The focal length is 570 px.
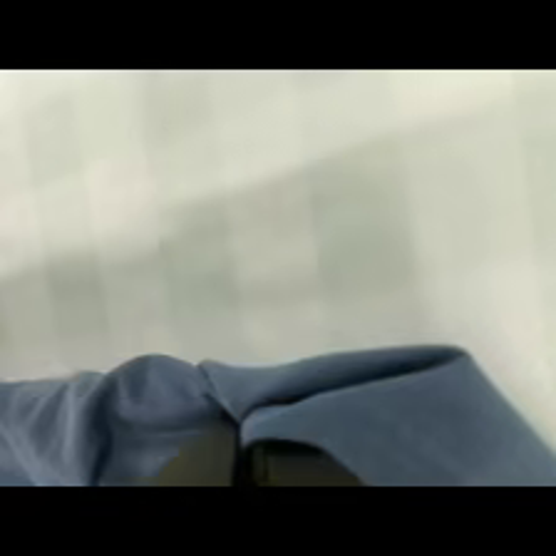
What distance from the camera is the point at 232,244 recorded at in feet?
0.877

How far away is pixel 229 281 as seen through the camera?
270 millimetres

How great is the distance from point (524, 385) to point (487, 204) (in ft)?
0.223

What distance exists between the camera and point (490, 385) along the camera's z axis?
0.707 feet

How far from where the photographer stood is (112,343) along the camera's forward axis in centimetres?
31.3

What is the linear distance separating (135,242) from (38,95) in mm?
104

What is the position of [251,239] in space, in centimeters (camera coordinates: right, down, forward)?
(0.5, -3.2, 26.2)

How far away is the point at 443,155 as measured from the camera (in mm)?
218

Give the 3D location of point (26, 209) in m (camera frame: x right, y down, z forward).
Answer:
(-0.127, -0.058, 0.335)

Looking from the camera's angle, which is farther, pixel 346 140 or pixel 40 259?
pixel 40 259

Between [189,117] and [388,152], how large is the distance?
99 mm

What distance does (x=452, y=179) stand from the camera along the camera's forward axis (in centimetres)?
21.7

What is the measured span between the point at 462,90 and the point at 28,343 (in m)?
0.272

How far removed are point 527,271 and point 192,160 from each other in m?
0.156

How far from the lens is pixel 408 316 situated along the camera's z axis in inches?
9.03

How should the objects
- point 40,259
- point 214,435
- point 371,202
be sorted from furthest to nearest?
1. point 40,259
2. point 371,202
3. point 214,435

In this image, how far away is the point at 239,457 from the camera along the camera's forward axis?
172 millimetres

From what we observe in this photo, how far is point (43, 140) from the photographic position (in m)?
0.322

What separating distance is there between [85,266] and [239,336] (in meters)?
0.105

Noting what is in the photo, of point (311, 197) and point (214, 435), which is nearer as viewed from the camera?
point (214, 435)

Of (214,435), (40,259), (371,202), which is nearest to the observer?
(214,435)

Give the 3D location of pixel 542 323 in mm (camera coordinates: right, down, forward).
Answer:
(107, 5, 204)

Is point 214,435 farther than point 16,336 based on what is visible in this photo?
No
